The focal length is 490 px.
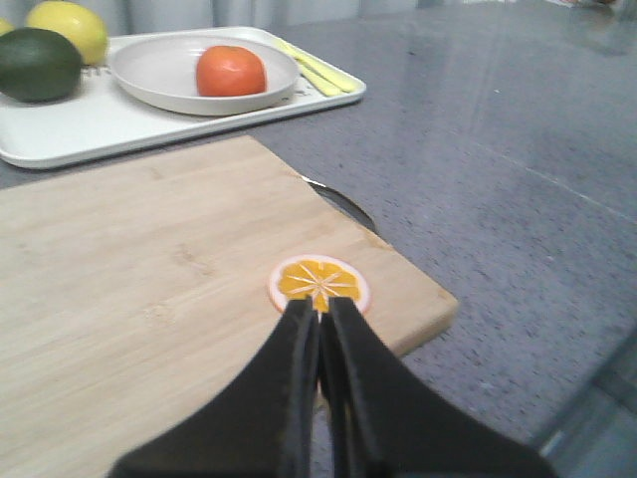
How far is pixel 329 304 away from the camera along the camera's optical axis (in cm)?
12.1

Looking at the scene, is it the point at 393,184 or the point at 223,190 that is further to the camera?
the point at 393,184

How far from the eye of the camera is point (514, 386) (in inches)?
10.34

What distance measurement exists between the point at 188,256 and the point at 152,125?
21.2cm

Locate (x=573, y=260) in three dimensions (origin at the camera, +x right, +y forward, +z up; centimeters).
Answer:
(18.5, 35.8, -3.2)

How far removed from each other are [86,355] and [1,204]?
0.147 metres

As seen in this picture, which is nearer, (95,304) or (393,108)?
(95,304)

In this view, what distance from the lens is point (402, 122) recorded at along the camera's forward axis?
53.4 centimetres

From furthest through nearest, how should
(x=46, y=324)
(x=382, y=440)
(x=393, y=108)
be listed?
(x=393, y=108), (x=46, y=324), (x=382, y=440)

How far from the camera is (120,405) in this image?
8.54 inches

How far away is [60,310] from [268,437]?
0.761 ft

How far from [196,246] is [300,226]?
0.231 ft

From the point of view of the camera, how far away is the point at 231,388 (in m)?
0.078

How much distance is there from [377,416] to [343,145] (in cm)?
41.6

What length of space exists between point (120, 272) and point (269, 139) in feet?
0.742

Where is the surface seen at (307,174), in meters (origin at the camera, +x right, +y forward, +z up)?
(-0.011, 0.425, 0.037)

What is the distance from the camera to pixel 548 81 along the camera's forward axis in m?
0.701

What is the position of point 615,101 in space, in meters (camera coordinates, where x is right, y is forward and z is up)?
(0.394, 0.655, 0.154)

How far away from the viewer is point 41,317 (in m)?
0.251

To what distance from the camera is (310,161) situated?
44.3 centimetres

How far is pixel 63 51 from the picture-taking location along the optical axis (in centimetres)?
45.3

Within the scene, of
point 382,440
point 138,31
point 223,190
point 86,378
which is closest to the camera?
point 382,440

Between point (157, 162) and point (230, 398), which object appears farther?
point (157, 162)
